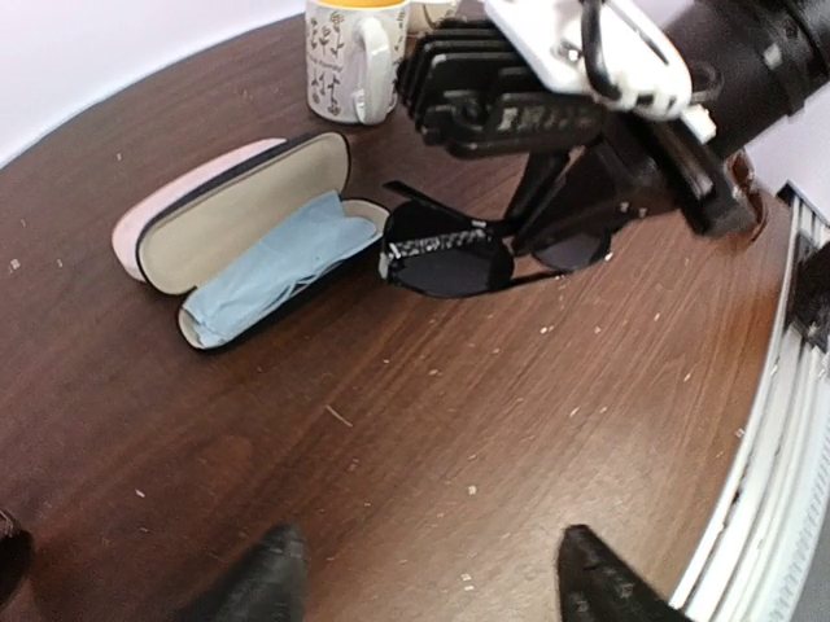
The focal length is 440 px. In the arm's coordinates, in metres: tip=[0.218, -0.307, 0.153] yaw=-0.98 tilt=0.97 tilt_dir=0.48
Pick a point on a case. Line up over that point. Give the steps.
Case: pixel (186, 240)
Spot straight below the gripper: (390, 555)
Offset right in the picture ~ -0.134 m
Offset up in the picture ~ 0.159 m
Picture right, in the arm's axes = (cos(yaw), sin(yaw)) = (cos(-0.98), sin(-0.98)) = (0.557, -0.830)
Picture up, in the arm's axes = (-sin(yaw), cos(yaw)) = (0.830, 0.557)
Move = offset right * picture right + offset up * picture up = -0.134 * (0.557, -0.830) + 0.159 * (0.830, 0.557) = (0.057, 0.200) m
Goal = tip + move = (0.218, -0.307) + (0.057, 0.200) = (0.275, -0.107) m
Distance to move = sqrt(0.057**2 + 0.200**2) = 0.208 m
Already lined up (within 0.02 m)? 0.208 >= 0.02, so no
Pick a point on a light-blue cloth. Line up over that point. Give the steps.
Light-blue cloth: pixel (318, 236)
Spot straight below the gripper: (390, 555)
Offset right in the picture ~ -0.059 m
Offset up in the picture ~ 0.196 m
Picture right, in the arm's axes = (cos(yaw), sin(yaw)) = (cos(-0.98), sin(-0.98)) = (0.557, -0.830)
Picture up, in the arm's axes = (-sin(yaw), cos(yaw)) = (0.830, 0.557)
Move = offset right * picture right + offset up * picture up = -0.059 * (0.557, -0.830) + 0.196 * (0.830, 0.557) = (0.130, 0.158) m
Goal = tip + move = (0.218, -0.307) + (0.130, 0.158) = (0.348, -0.149) m
Distance to move = sqrt(0.130**2 + 0.158**2) = 0.205 m
Already lined up (within 0.02 m)? 0.205 >= 0.02, so no
